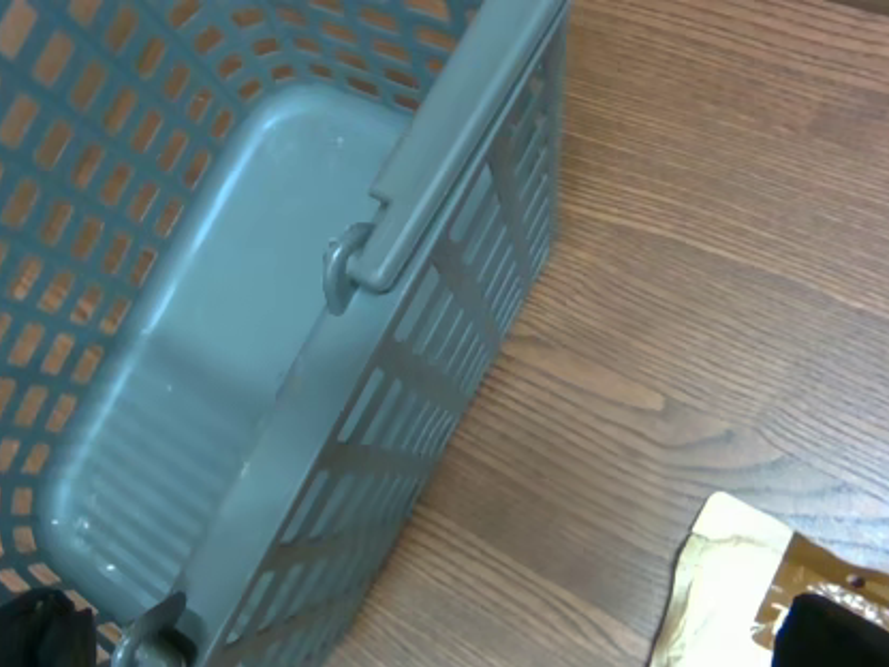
### Is the gray plastic basket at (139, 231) left or right of the gripper, and by how much? Give it in centimetres. Number only. Count right as positive.
-17.4

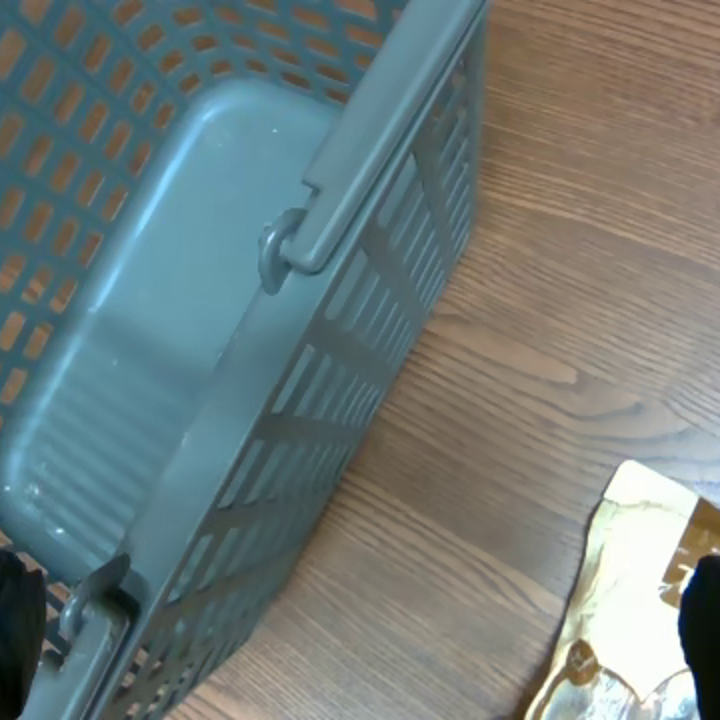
### Is the gray plastic basket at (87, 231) left or right of the gripper, and by how much? Give it in centimetres. Number only. Use signs: + is right.
-17.7

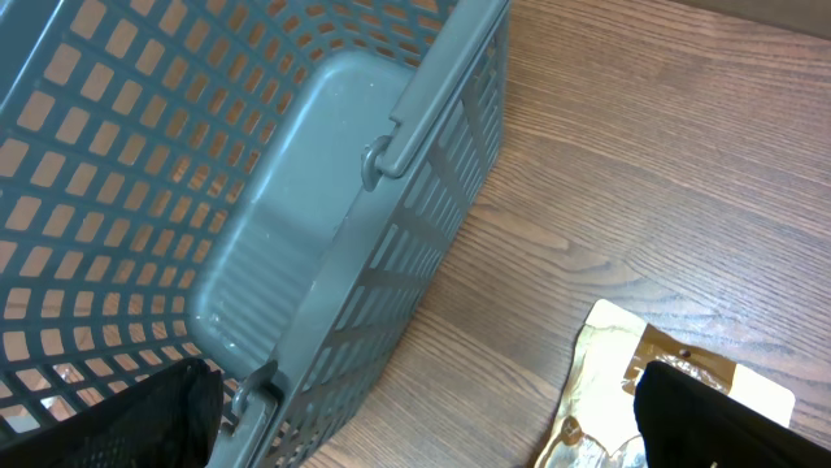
### Is the gray plastic basket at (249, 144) left or right of the gripper, and by how much? Give it in centimetres. Number only. Use signs: + is right.
-17.5

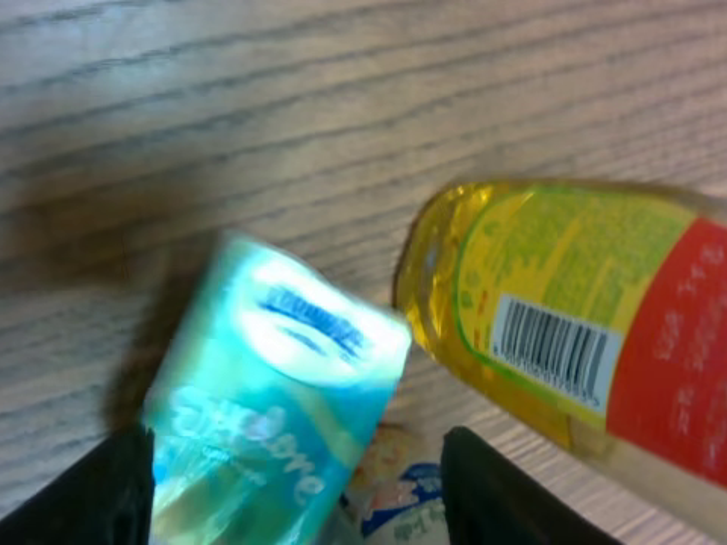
### Is the teal packet left or right of the gripper, and by how much? Give it in centimetres. Number only. Use signs: + is right.
-0.9

